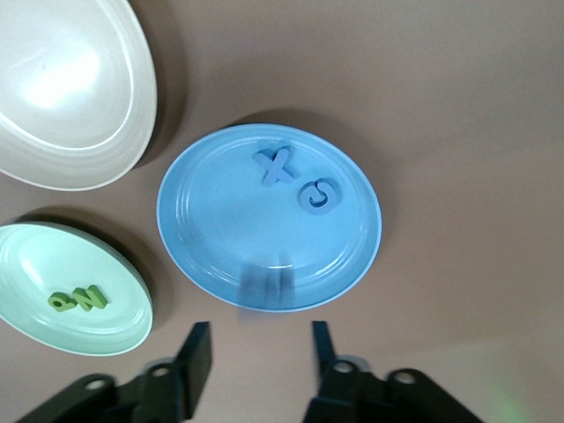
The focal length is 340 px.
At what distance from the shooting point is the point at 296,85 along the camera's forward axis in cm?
25.9

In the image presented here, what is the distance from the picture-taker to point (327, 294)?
33.9 centimetres

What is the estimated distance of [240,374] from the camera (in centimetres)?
46.4

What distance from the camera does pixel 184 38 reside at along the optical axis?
0.249m

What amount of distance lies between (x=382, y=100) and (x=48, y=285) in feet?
1.349

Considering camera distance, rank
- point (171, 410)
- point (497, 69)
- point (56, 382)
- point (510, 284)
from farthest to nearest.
1. point (56, 382)
2. point (510, 284)
3. point (497, 69)
4. point (171, 410)

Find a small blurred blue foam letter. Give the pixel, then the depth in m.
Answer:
(263, 287), 0.357 m

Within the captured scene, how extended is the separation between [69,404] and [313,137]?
0.209 meters

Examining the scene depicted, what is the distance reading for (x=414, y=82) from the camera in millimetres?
251

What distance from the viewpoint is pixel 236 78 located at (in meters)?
0.261

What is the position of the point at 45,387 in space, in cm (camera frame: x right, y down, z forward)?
(-37.4, 27.4, 53.0)

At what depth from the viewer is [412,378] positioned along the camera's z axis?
0.105m

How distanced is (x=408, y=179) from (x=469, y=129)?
2.33 inches

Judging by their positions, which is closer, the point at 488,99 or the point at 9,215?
the point at 488,99

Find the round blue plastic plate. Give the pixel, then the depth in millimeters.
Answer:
[211, 229], 329 millimeters

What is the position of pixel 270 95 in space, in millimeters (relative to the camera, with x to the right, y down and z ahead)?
(-11, -92, 266)

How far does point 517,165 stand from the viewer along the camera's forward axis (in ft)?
0.907

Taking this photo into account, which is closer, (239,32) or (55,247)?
(239,32)

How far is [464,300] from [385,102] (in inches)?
9.10
